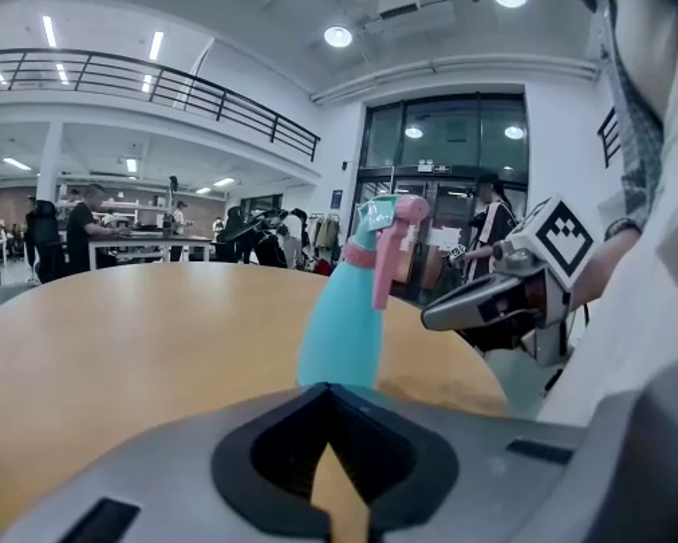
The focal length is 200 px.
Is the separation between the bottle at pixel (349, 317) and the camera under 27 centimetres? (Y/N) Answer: Y
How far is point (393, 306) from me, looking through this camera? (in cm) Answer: Depth: 53.5 centimetres.
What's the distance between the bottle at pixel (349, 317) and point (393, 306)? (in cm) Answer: It comes to 42.1 centimetres.
